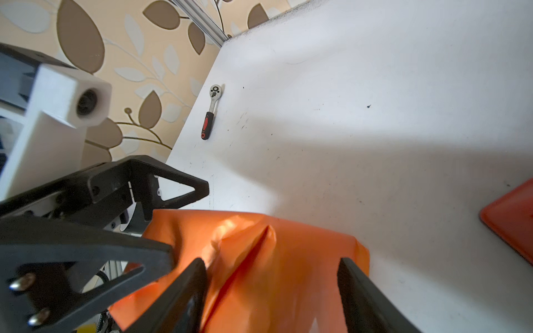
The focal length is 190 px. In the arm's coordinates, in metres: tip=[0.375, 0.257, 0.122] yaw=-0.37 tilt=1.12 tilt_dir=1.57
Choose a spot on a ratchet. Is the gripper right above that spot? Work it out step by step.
Ratchet: pixel (212, 112)
Going straight down, the gripper lands at: (270, 268)
Error right in the image ≈ -0.261 m
Error up in the image ≈ 0.332 m
Image right, in the arm's axes = (cos(yaw), sin(yaw)) = (cos(-0.37), sin(-0.37)) = (0.932, -0.362)
Image up, in the arm's axes = (-sin(yaw), cos(yaw)) = (0.362, 0.932)
Move = error right · image right + error up · image up = -0.261 · (0.932, -0.362) + 0.332 · (0.362, 0.932) = (-0.123, 0.404) m
Target = tip + move = (0.375, 0.257) + (-0.123, 0.404) = (0.252, 0.661) m
Distance to move = √((-0.123)² + 0.404²) = 0.422 m
Lined up (within 0.02 m)? 0.422 ≥ 0.02, so no
